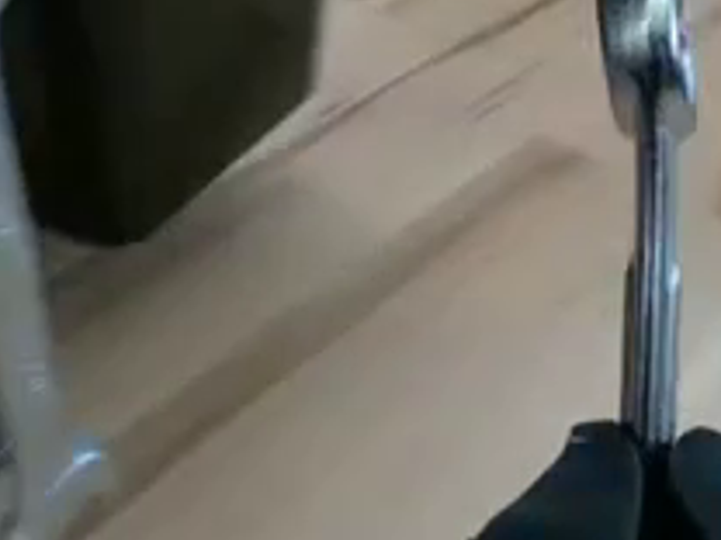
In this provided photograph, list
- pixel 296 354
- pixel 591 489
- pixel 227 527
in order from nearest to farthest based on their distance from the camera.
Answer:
pixel 591 489 < pixel 227 527 < pixel 296 354

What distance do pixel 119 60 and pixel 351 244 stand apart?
8.9 centimetres

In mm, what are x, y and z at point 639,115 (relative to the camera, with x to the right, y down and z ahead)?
(28, -15, 108)

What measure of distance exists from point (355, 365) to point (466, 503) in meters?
0.04

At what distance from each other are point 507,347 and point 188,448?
7.7 cm

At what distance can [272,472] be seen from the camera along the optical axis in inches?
9.03

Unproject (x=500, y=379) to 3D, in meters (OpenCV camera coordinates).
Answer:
(0.032, 0.025, 0.254)

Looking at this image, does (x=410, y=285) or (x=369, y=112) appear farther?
(x=369, y=112)

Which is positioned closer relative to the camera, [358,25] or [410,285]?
[410,285]

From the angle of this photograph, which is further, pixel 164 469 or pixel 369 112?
pixel 369 112

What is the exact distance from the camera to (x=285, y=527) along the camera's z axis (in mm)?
220

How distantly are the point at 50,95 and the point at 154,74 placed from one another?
0.02 m

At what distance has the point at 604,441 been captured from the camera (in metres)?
0.10

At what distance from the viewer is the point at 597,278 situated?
283 mm

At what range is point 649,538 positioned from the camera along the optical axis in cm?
8.7

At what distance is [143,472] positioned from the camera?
0.23 m

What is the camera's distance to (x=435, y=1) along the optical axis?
1.241 ft

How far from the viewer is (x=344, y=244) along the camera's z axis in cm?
28.3

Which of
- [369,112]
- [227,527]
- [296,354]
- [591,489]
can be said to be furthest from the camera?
[369,112]

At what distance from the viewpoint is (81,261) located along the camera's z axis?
0.886 feet

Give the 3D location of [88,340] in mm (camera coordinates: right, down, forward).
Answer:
(-58, 16, 252)

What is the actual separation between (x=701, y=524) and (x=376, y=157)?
0.24 meters
